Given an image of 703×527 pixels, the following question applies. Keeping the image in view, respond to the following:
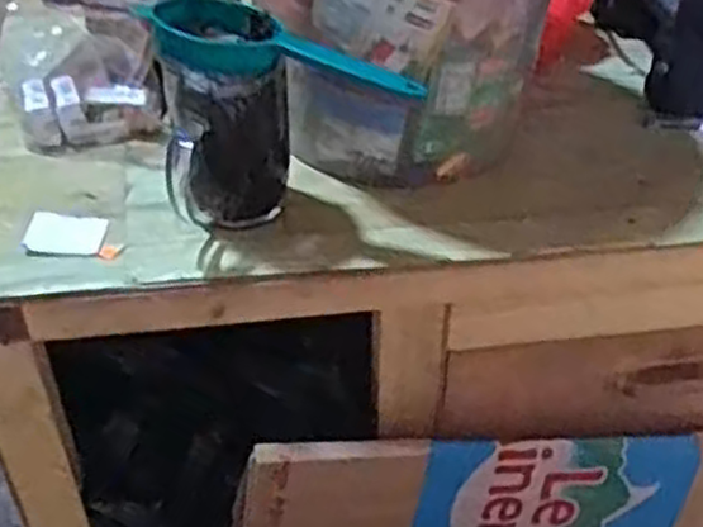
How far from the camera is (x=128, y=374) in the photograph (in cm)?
76.4

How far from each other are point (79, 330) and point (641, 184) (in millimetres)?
441

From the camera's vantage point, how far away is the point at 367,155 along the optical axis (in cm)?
74.1

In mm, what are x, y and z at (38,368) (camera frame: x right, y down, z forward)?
(-215, 76, 689)

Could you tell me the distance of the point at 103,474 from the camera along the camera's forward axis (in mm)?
791

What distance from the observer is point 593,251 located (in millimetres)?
698

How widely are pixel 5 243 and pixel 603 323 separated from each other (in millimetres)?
438

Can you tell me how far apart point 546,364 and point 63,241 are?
37.7 cm

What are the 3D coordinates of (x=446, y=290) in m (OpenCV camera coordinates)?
(0.071, 0.021, 0.700)

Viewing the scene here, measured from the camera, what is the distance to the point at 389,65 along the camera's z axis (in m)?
0.682

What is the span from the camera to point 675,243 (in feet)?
2.302

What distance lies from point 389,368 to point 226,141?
20.9 cm

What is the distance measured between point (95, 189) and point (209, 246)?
11.1 centimetres

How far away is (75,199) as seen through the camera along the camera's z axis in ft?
2.418

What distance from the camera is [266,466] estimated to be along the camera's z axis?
70.8 centimetres

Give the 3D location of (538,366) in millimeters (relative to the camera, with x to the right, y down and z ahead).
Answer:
(155, 85, 768)

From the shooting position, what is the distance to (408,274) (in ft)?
2.245
